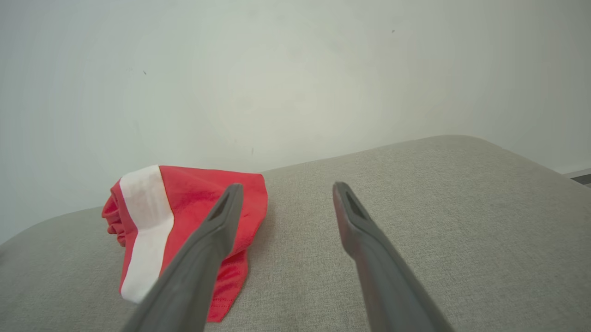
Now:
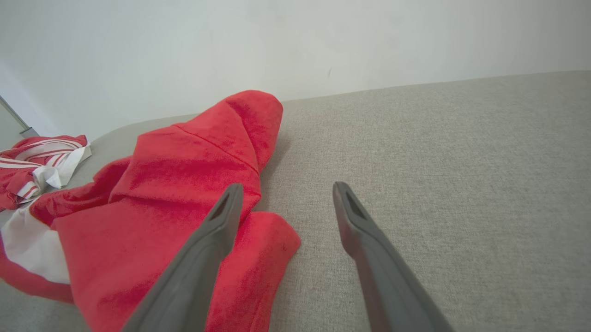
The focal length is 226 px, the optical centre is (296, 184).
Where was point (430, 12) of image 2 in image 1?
[321, 103]
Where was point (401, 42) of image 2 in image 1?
[304, 125]
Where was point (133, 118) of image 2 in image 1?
[54, 208]
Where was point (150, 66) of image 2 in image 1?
[73, 157]
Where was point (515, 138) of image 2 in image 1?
[373, 213]
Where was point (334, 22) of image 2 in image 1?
[248, 114]
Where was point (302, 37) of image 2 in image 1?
[222, 126]
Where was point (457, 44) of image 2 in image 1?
[347, 123]
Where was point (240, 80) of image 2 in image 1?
[168, 163]
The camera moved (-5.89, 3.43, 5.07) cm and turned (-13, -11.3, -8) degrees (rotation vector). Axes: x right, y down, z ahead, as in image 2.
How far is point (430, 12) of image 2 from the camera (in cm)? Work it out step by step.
Match in image 1: (321, 103)
Lens distortion: too large to triangulate
Depth by eye ≈ 42.2 cm
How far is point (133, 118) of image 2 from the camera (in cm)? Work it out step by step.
Match in image 1: (54, 208)
Lens distortion: too large to triangulate
Depth by eye ≈ 76.1 cm
